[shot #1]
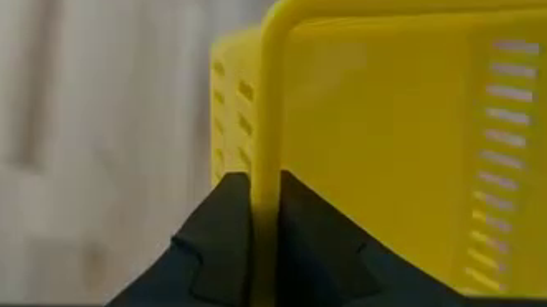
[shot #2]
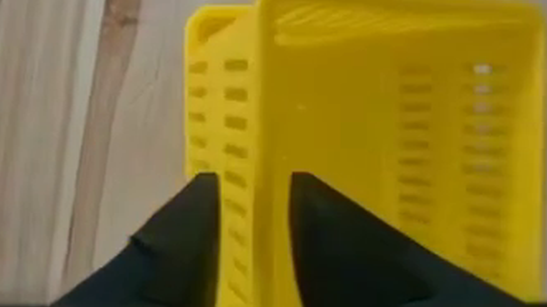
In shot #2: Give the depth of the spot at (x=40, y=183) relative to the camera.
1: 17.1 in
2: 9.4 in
2
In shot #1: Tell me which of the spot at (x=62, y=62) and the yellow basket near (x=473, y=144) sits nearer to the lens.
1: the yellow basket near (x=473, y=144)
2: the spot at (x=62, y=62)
1
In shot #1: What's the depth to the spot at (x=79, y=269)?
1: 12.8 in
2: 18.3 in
1
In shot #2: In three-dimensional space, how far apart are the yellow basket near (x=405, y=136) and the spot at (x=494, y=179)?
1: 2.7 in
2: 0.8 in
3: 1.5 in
3
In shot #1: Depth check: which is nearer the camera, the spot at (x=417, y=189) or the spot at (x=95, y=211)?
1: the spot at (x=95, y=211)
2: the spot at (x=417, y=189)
2
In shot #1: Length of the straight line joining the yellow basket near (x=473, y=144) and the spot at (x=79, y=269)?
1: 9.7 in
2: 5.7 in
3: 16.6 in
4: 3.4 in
1
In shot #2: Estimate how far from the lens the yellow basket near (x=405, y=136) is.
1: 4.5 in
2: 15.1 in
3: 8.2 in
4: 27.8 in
3
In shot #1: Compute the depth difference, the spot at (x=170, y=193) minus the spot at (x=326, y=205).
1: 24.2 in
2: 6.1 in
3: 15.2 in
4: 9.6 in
4
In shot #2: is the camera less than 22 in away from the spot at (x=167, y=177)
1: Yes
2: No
1
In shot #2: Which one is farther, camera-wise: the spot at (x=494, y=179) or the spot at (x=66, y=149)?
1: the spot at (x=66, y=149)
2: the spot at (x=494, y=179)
1
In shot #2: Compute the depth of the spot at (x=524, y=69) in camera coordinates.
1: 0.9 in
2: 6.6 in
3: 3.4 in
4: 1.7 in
2
